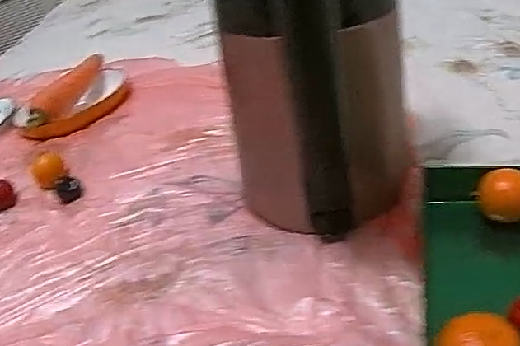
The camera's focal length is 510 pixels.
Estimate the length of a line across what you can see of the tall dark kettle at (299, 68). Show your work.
Actual size ≈ 12.3 cm
Edges: (227, 80), (400, 53)
Size in pixels = √((400 - 227)² + (80 - 53)²) = 175 px
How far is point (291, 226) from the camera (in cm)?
38.5
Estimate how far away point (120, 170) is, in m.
0.466
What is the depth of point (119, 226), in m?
0.391
